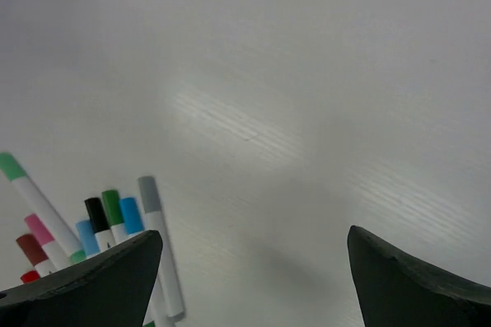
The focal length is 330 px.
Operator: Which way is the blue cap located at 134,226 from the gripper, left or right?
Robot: Left
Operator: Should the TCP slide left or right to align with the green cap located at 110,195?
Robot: Left
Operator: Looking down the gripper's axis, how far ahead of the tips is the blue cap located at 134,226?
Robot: 7.5 cm
